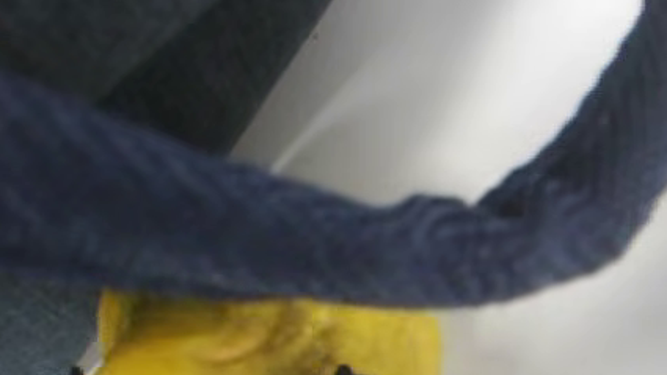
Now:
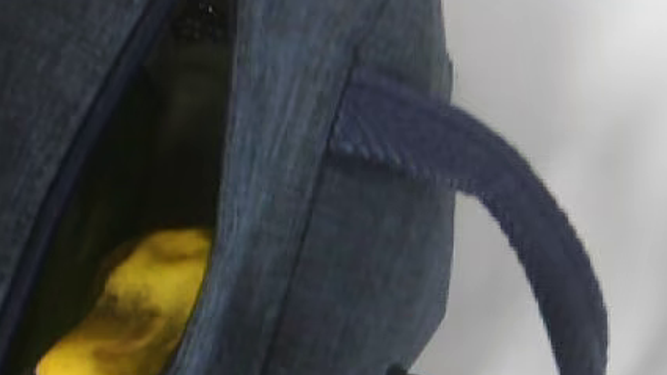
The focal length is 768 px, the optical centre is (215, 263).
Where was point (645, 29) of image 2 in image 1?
out of view
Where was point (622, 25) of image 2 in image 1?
out of view
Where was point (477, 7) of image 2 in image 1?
out of view
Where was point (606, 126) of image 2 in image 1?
out of view
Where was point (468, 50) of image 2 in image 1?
out of view
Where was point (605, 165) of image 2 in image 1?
out of view
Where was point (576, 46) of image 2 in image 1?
out of view
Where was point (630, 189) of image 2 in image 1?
out of view
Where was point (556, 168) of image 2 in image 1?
out of view
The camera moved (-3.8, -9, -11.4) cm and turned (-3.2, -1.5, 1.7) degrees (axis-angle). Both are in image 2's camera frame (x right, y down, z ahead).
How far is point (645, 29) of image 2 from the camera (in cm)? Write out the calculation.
Match in image 1: out of view, so can't triangulate
Depth ≈ 29.0 cm
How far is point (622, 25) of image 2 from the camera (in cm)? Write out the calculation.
Match in image 1: out of view, so can't triangulate
Depth ≈ 29.3 cm
